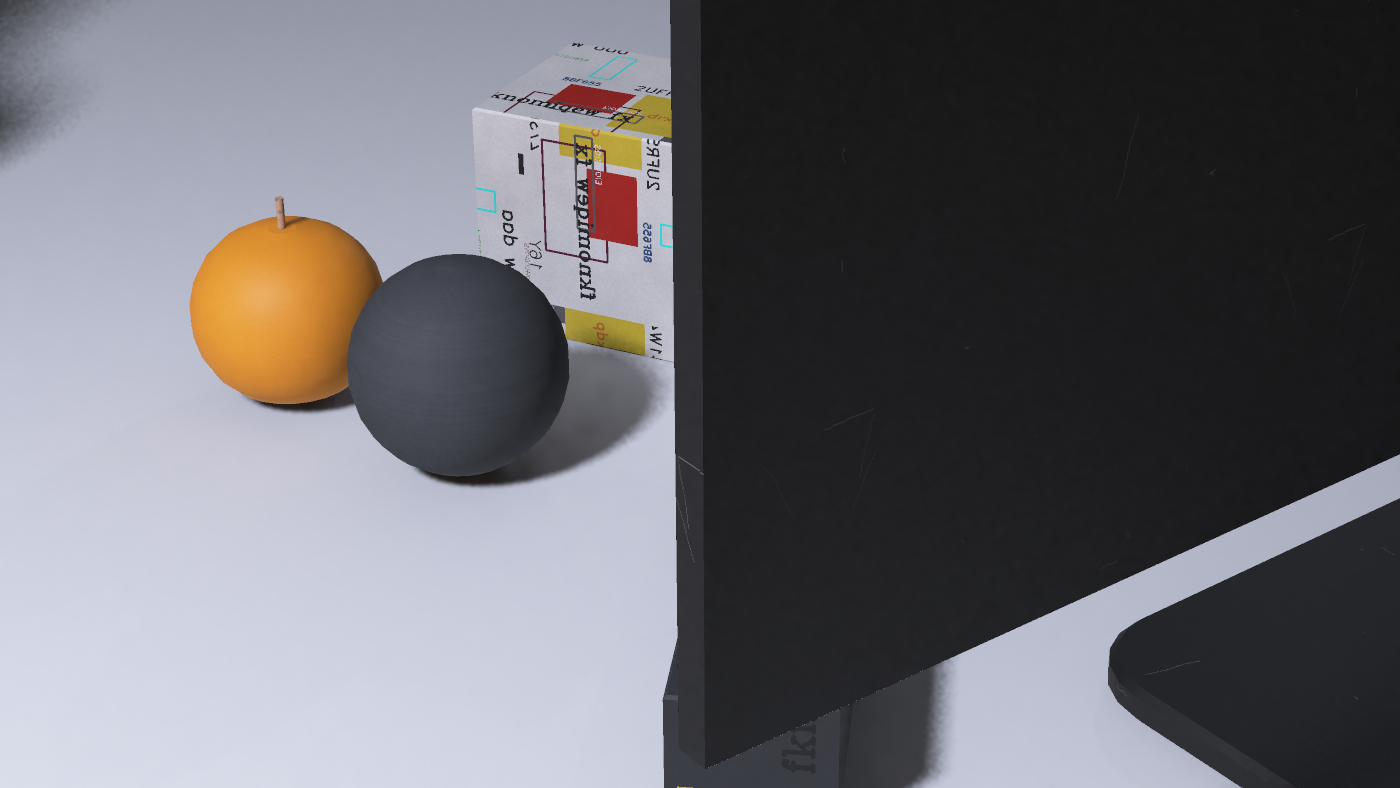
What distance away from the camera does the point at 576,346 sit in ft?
2.722

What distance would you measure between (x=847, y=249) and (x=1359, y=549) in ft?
1.065

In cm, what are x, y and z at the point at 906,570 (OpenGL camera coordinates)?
(3.8, -3.3, -46.3)

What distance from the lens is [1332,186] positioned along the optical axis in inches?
19.56

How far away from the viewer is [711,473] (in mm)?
422

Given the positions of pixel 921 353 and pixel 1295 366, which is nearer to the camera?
pixel 921 353

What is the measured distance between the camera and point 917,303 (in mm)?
437

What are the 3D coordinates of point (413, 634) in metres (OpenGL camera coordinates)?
(-0.078, -0.065, -0.680)

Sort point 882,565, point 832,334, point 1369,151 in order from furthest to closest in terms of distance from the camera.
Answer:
point 1369,151 → point 882,565 → point 832,334

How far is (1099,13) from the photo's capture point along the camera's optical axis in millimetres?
437

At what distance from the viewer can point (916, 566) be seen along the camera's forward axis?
464 millimetres

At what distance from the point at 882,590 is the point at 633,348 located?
0.369 metres

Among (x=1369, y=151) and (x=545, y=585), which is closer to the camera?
(x=1369, y=151)

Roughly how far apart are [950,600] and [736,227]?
105mm

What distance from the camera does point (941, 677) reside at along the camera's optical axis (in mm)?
661

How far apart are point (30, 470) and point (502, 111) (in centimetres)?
18.6

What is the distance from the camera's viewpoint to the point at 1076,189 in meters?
0.451

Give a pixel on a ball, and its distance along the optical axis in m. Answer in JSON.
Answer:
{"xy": [458, 364], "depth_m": 0.714}
